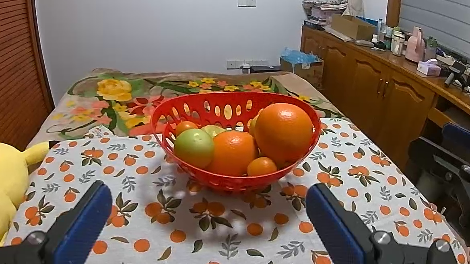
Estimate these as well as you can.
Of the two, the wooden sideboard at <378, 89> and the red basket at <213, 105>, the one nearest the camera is the red basket.
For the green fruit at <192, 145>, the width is 48 millimeters.
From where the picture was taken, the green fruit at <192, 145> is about 286 millimeters away.
